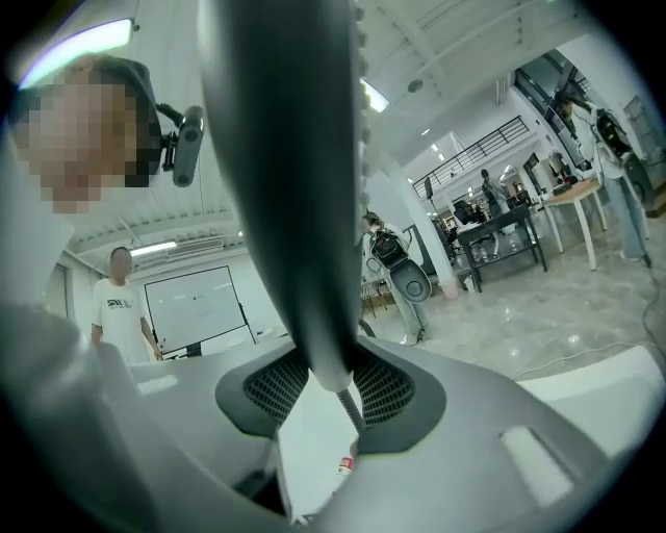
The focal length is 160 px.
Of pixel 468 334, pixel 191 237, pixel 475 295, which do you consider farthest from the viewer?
pixel 191 237

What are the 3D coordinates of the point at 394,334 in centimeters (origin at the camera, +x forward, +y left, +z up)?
(190.4, -81.4, -97.0)

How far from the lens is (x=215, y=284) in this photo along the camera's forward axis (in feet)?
6.234

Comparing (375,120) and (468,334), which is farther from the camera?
(375,120)

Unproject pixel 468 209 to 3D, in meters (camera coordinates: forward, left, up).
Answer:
(2.782, -3.019, 1.164)

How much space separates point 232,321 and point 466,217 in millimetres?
4909

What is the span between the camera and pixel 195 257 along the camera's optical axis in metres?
2.971

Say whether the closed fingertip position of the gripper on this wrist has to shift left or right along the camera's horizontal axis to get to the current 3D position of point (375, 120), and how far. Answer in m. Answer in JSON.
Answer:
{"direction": "right", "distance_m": 0.643}

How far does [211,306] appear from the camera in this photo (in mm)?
1780

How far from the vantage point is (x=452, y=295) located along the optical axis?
6.736ft

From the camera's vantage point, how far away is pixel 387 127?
2089mm

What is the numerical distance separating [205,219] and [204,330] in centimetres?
193.8

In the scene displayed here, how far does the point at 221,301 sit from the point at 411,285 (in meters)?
2.402

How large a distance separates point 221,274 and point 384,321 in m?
2.690

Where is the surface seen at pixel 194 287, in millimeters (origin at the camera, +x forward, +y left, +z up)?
(1698, 1884, -352)

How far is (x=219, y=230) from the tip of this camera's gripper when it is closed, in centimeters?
393.4

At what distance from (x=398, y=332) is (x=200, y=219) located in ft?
12.200

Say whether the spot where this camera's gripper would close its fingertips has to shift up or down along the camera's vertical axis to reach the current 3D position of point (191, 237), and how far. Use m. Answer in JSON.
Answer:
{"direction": "up", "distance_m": 0.568}

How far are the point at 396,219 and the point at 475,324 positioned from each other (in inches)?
97.79

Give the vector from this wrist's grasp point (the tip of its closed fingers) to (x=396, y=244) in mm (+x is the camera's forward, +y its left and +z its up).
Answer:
(1522, -693, 245)

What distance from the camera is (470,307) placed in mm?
1522

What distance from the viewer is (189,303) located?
5.285 feet

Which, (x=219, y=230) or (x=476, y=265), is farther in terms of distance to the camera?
(x=219, y=230)

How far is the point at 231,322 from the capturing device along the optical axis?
1886mm

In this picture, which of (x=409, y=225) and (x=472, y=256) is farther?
(x=409, y=225)

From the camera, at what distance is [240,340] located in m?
3.004

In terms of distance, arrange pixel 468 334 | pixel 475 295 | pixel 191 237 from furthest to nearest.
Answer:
pixel 191 237
pixel 475 295
pixel 468 334
